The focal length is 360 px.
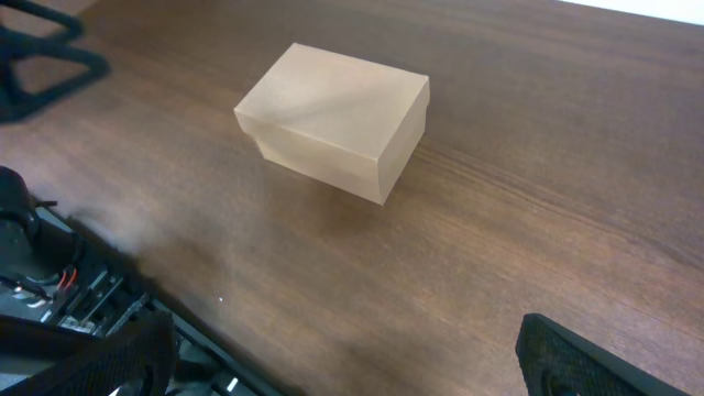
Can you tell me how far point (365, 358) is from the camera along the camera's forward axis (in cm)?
36.5

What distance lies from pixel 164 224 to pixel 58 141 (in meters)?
0.302

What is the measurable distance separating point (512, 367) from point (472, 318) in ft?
0.184

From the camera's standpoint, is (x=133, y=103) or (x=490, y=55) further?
(x=133, y=103)

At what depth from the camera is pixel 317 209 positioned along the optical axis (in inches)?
18.28

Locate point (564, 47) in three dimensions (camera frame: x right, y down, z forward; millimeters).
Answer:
(341, -236, 558)

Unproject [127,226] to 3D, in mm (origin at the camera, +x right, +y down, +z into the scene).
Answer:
(-307, 40, 491)

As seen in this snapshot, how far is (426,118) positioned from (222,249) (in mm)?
334

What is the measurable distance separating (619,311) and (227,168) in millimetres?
504

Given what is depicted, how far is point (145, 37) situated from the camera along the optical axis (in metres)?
0.732

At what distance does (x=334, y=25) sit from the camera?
2.185ft

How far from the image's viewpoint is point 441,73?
1.851 ft

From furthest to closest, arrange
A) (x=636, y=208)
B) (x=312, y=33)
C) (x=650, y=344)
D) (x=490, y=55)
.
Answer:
1. (x=312, y=33)
2. (x=490, y=55)
3. (x=636, y=208)
4. (x=650, y=344)

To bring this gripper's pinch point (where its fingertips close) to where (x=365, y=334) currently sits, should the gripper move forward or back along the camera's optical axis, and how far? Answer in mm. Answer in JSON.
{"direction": "forward", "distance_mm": 281}

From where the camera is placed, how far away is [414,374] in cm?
35.1

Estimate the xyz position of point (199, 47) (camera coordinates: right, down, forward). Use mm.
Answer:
(-289, -289, 688)

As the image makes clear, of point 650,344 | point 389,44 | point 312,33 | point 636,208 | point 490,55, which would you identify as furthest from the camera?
point 312,33

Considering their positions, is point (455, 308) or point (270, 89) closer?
point (455, 308)

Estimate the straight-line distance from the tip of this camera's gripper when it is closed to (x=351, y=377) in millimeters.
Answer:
300

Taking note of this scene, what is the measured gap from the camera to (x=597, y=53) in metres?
0.542

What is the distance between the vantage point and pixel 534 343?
0.286 ft

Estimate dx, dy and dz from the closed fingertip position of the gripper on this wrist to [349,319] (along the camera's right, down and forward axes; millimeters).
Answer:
(1, 98, 292)

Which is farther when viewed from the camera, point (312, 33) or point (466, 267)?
point (312, 33)

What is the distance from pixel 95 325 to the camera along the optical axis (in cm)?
39.4

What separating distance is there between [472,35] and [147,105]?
0.572 metres

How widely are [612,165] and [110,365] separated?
53.2 centimetres

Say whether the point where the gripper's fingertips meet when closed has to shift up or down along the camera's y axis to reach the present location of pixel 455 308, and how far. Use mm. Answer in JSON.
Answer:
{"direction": "down", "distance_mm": 83}
